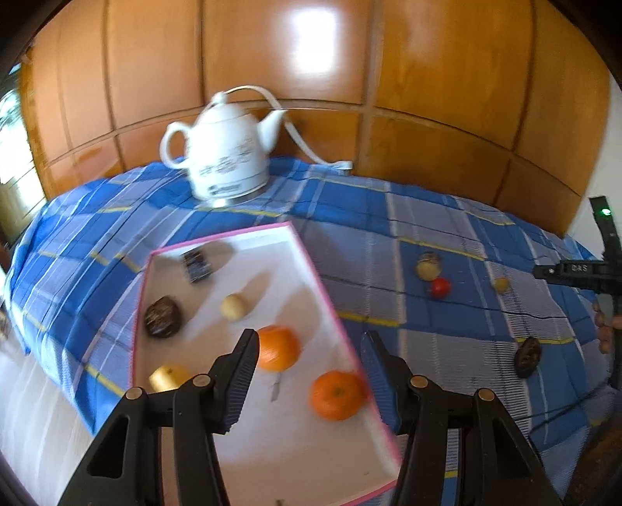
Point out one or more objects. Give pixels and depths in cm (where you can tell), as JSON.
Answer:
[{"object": "dark flattish fruit", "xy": [528, 357]}, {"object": "small red fruit", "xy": [440, 287], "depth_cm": 25.3}, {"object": "white teapot-style kettle", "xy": [226, 156], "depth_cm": 32.8}, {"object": "tan-and-dark fruit", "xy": [428, 266], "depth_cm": 26.8}]

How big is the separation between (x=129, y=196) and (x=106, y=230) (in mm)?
143

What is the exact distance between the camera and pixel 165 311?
199 mm

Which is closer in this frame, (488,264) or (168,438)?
(168,438)

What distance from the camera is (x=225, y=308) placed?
8.44 inches

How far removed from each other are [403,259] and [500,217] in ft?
1.179

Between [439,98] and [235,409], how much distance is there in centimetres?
57.5

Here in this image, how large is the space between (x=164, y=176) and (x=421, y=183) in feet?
2.115

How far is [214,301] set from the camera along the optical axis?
0.241 meters

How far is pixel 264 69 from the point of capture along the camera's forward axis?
368 millimetres

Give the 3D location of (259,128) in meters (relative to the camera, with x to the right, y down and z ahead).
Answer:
(-0.084, -0.244, 0.349)

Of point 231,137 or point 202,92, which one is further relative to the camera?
point 202,92

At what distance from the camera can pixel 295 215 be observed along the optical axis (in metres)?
0.359

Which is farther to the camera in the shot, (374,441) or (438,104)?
(438,104)

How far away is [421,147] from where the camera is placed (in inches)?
17.25

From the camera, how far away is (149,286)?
23.2 cm

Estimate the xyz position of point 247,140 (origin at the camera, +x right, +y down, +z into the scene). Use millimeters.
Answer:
(-99, -209, 332)

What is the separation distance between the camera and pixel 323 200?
0.394 metres
